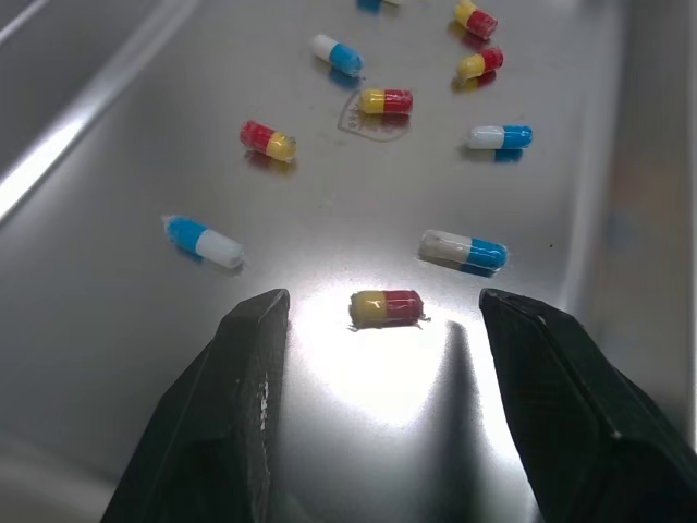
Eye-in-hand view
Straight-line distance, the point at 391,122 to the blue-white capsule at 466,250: fifty-four millimetres.
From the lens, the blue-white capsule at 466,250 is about one hundred nineteen millimetres away.
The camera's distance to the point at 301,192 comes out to one hundred thirty millimetres.
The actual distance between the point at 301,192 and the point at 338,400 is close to sixty-two millimetres.
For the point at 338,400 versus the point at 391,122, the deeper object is the point at 391,122.
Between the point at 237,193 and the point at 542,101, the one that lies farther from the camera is the point at 542,101.
